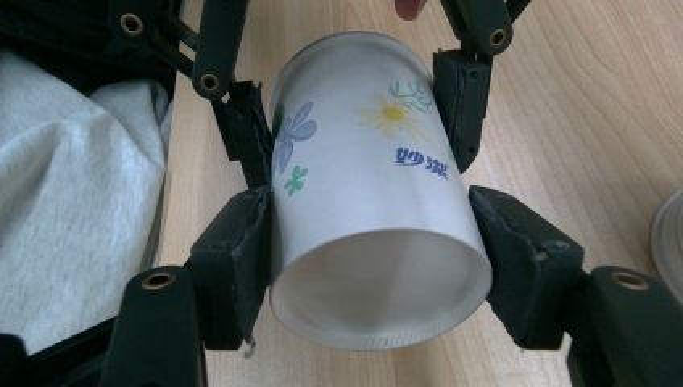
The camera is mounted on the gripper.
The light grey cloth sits 7 inches from the camera.
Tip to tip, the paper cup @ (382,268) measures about 3 inches.
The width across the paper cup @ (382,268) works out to 2 inches.
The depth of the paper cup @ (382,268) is 3 inches.
